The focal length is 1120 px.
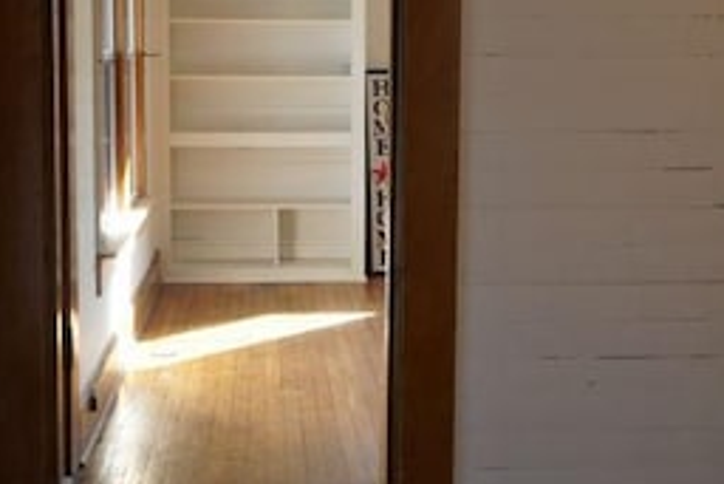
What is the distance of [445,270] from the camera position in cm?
263

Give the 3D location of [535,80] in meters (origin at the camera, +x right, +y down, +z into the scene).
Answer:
(0.40, -0.38, 2.60)

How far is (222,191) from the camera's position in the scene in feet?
23.5

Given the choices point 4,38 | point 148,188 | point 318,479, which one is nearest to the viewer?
point 4,38

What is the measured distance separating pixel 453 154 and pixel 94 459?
2.10 meters

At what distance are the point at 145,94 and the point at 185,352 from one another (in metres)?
1.78

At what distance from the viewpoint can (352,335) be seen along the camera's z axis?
5796mm

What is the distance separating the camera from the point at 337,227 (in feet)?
23.8

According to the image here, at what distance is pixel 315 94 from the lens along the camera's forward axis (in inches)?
279

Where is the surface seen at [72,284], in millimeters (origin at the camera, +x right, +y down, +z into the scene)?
(-904, 129, 3506)

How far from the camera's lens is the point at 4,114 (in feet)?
8.13

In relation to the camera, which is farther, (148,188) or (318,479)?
(148,188)

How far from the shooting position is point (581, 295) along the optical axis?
269 cm

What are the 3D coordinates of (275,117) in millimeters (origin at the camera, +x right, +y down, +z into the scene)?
(-552, -799, 7121)

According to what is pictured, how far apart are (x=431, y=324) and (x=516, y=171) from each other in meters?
0.41

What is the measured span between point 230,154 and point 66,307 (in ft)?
13.1

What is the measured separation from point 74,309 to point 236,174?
11.7 feet

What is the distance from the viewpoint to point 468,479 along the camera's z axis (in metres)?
2.74

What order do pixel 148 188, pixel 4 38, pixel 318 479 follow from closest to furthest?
1. pixel 4 38
2. pixel 318 479
3. pixel 148 188

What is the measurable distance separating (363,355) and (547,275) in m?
2.81

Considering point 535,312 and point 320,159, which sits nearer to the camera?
point 535,312

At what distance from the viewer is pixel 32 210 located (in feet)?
8.30
